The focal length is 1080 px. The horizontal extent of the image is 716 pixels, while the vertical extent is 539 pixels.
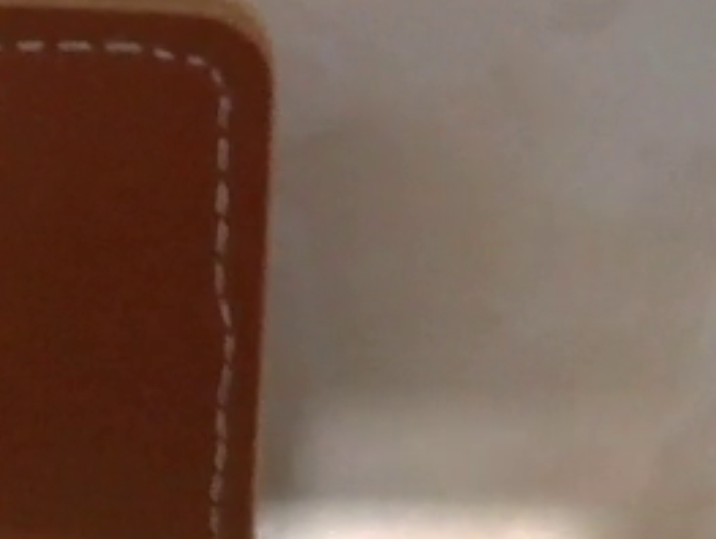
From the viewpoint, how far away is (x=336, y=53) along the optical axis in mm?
83

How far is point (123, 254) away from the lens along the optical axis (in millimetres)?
73

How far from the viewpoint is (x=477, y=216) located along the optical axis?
90mm

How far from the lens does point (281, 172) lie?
86 mm

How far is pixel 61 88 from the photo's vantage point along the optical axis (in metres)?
0.07

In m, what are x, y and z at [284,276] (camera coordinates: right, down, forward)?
(-0.006, 0.001, 0.090)

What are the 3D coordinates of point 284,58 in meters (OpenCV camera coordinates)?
(-0.006, -0.016, 0.082)

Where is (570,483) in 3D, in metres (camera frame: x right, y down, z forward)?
(0.019, 0.020, 0.102)

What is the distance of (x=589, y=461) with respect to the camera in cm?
10.1

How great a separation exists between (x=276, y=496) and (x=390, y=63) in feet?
0.14

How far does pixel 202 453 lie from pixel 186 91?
2.9cm

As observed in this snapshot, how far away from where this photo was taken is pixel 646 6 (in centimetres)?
8.4

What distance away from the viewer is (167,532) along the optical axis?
0.09 m

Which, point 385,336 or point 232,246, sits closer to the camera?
point 232,246

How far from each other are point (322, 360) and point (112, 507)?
22 millimetres

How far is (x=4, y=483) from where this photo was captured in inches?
3.24

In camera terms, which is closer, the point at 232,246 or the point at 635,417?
the point at 232,246

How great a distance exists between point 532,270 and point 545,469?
0.066 feet

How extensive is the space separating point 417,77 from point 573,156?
15mm
